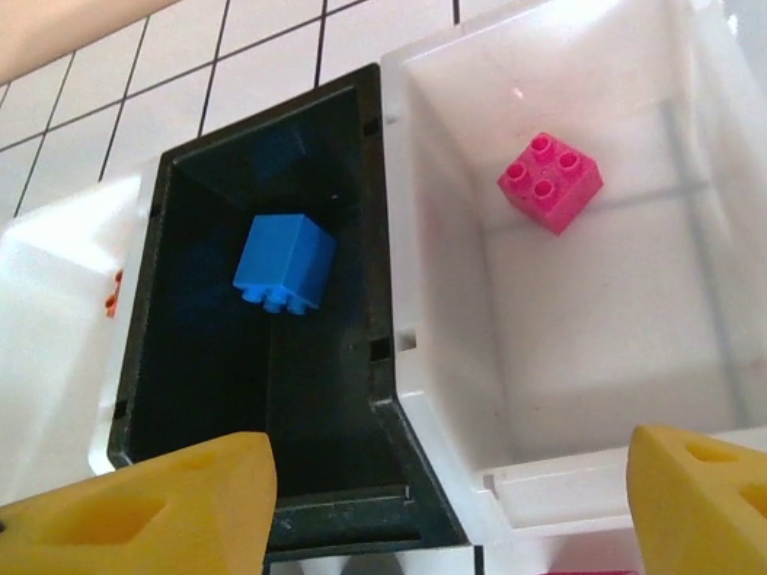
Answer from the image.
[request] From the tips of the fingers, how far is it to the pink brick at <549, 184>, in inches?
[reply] 6.6 inches.
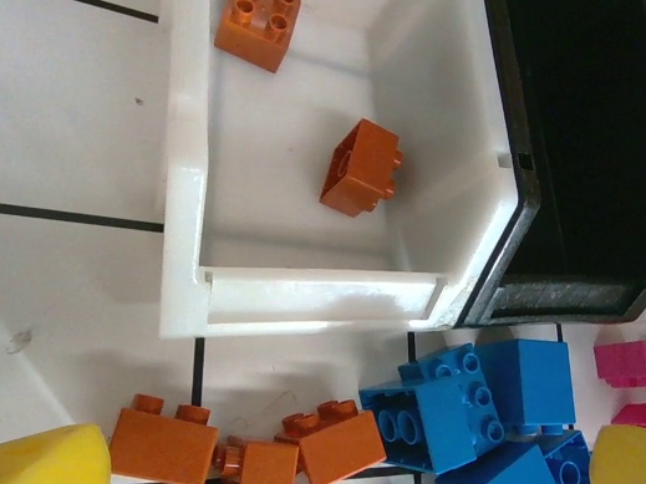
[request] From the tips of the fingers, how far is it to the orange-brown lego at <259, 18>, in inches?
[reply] 7.9 inches.
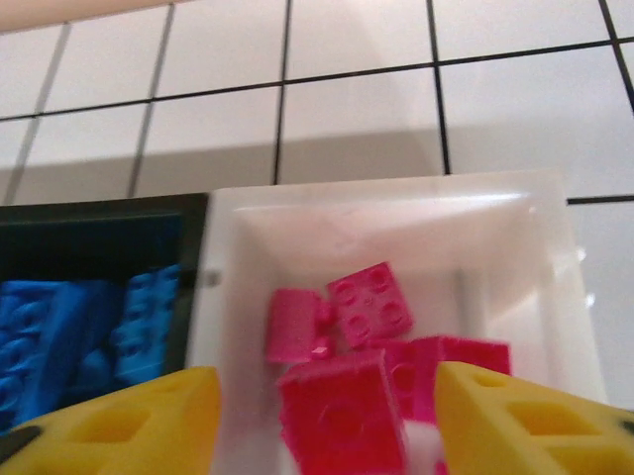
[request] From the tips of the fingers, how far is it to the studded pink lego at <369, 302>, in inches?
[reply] 3.5 inches.
